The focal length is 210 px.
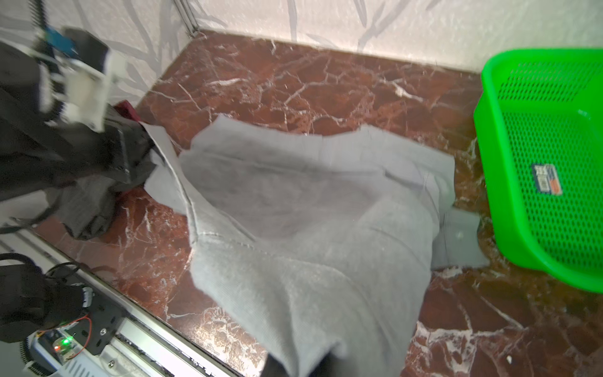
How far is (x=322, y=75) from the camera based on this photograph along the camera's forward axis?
21.80 inches

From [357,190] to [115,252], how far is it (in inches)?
19.75

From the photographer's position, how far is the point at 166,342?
35.4cm

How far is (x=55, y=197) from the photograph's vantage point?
0.440m

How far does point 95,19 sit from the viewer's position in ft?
1.764

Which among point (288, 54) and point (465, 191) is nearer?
point (465, 191)

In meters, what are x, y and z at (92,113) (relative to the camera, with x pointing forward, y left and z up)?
(0.238, 0.225, 0.081)

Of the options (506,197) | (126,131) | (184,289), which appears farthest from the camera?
(184,289)

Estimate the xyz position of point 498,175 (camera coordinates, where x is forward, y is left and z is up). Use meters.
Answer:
(0.327, -0.317, 0.021)

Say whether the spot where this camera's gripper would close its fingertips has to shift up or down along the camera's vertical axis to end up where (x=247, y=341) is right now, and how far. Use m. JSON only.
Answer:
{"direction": "down", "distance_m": 0.176}

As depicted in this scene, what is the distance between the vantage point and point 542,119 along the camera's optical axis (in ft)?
1.367

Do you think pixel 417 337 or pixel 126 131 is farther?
pixel 417 337

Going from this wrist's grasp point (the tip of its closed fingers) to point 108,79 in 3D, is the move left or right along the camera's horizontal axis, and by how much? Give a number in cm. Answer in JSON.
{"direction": "left", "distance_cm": 20.7}

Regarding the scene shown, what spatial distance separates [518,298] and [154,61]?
103.2 centimetres

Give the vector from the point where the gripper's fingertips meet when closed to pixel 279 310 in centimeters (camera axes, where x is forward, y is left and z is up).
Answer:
(1.5, 0.6, -0.8)

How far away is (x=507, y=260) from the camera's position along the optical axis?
13.30 inches

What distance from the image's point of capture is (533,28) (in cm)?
43.0

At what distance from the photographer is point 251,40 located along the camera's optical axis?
657 millimetres

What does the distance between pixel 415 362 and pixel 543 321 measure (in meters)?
0.191

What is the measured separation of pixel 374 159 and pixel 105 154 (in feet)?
1.399

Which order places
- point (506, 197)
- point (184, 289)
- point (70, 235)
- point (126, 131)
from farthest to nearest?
point (70, 235)
point (184, 289)
point (506, 197)
point (126, 131)

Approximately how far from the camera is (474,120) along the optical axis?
434mm

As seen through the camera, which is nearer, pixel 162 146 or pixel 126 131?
pixel 126 131

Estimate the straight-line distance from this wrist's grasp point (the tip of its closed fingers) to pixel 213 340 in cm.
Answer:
33.5

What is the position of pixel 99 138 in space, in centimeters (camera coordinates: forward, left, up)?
(24.2, 22.2, 5.5)

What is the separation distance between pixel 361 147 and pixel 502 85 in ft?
0.947

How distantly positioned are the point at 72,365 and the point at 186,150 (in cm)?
41.2
